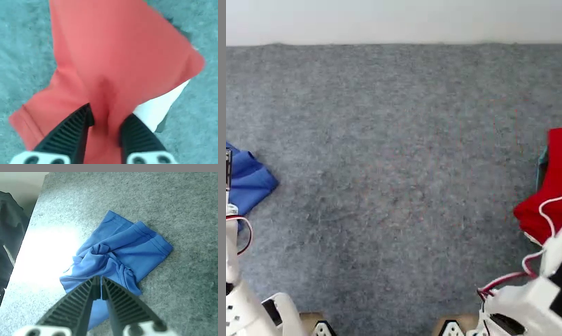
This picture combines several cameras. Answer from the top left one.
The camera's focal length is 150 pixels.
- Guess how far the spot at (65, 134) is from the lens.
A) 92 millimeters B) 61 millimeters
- A) 92 millimeters
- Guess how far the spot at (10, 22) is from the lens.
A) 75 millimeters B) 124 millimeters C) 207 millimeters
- C) 207 millimeters
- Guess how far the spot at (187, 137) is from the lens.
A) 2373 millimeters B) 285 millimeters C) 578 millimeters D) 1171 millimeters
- B) 285 millimeters
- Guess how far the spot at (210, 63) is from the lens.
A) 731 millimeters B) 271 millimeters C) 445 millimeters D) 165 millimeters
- B) 271 millimeters
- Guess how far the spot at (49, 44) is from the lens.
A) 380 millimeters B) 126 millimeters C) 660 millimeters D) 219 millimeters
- D) 219 millimeters
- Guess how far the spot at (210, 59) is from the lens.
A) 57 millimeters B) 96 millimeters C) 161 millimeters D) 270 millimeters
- D) 270 millimeters
